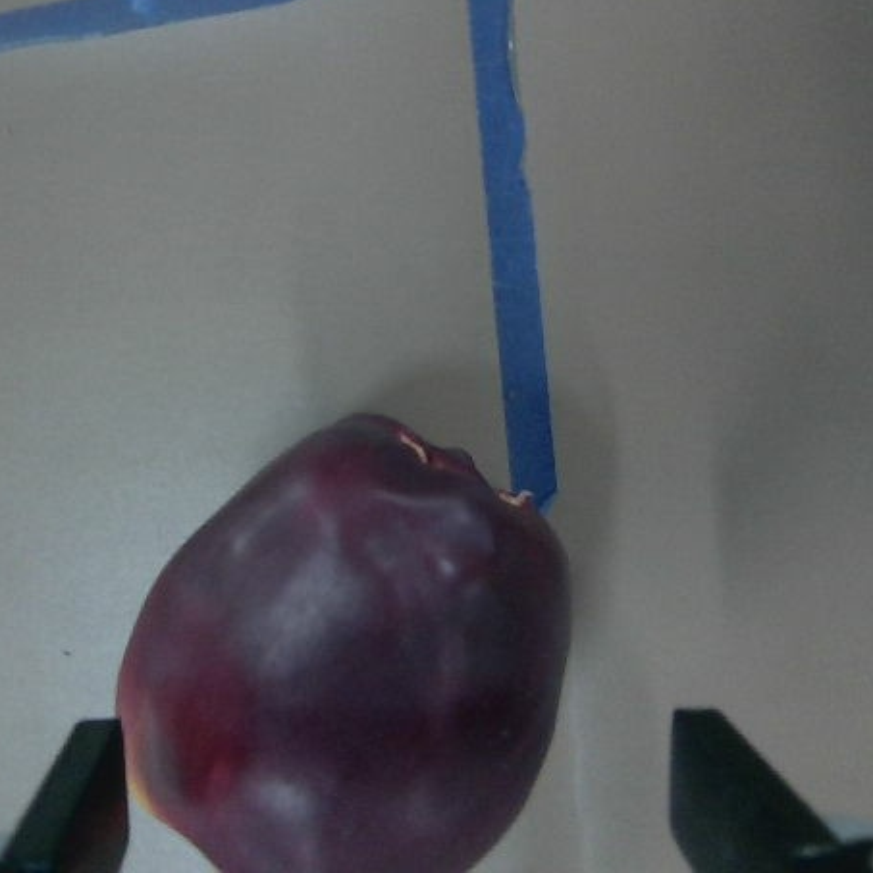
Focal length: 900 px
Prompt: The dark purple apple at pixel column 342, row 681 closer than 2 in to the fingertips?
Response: yes

